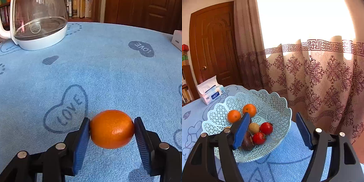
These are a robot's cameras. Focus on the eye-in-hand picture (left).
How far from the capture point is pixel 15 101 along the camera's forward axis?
187mm

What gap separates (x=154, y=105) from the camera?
7.19 inches

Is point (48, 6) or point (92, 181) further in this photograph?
point (48, 6)

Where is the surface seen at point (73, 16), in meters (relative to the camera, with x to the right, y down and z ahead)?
(-0.184, -0.693, 1.108)

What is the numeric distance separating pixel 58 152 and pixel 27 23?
0.30m

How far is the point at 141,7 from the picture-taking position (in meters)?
1.03

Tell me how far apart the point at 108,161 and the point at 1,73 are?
9.84 inches

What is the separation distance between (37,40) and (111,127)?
10.45 inches

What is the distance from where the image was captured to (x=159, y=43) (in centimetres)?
32.6

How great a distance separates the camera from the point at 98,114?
0.378 ft

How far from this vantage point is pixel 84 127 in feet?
0.33

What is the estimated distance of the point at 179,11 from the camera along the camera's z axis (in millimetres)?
914

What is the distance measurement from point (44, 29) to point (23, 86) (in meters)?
0.14

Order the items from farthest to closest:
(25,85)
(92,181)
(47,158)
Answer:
(25,85), (92,181), (47,158)

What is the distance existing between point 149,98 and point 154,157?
0.14 m

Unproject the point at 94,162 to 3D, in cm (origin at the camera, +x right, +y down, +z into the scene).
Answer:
(0.2, 7.9, 13.4)

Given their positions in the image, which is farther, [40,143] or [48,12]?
[48,12]

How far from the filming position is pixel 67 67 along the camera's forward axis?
0.785ft

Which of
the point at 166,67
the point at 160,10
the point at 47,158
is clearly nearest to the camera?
the point at 47,158

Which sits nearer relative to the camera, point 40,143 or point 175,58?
point 40,143

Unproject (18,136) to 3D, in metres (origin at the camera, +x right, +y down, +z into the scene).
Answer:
(-0.098, 0.059, 0.150)

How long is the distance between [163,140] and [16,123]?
198 millimetres

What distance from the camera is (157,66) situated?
0.806 feet
